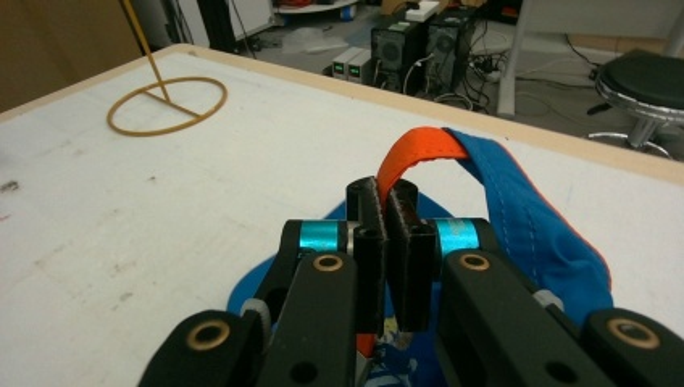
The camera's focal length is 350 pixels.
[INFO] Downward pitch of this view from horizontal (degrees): 43
